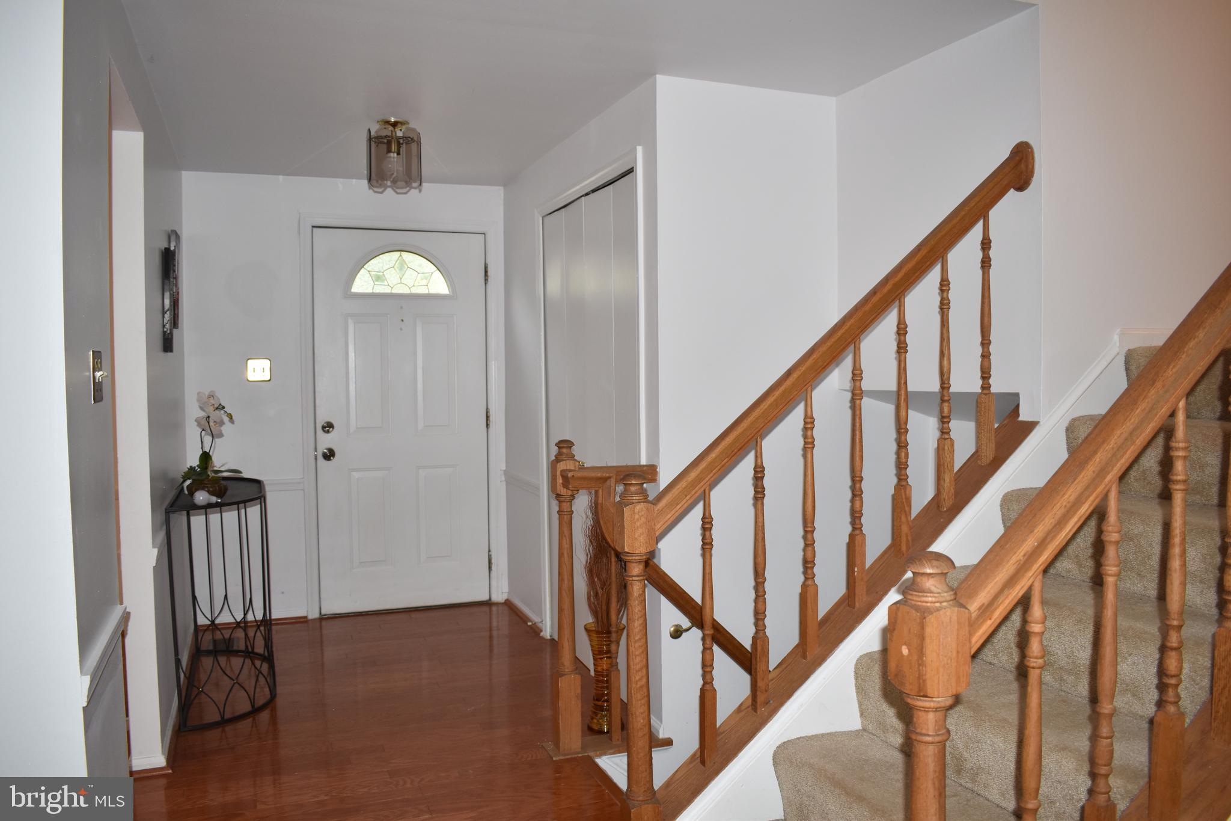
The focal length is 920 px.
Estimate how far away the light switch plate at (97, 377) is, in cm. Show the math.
Endpoints: (97, 349), (99, 403)
True span ≈ 11.5 cm
Span in the image = √((99 − 97)² + (403 − 349)²) = 54 px
Depth = focal length × true span / span in the image = 920 × 11.5 / 54 = 195.9 cm
